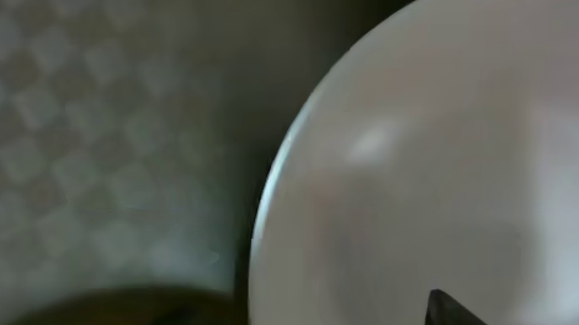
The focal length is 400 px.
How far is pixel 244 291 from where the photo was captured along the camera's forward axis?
0.118 metres

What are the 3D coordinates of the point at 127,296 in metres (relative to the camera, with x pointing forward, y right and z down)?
(0.120, -0.049, 0.040)

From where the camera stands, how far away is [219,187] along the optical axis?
0.122 meters

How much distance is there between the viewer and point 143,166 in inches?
4.90

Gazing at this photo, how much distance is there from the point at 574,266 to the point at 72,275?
0.489 ft

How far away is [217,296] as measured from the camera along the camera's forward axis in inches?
4.66

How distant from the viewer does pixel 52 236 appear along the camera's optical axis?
124 mm

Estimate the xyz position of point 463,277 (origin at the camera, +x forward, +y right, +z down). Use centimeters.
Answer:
(11.2, 5.1, 3.3)

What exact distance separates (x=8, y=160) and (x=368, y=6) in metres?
0.122

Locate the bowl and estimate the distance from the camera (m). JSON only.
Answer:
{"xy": [472, 185], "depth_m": 0.115}

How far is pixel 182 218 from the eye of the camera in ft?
0.400

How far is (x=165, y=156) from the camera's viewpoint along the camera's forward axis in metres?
0.125

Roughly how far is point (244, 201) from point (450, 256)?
0.206ft

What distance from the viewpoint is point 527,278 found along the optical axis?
11.0 centimetres

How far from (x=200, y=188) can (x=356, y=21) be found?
0.071 meters
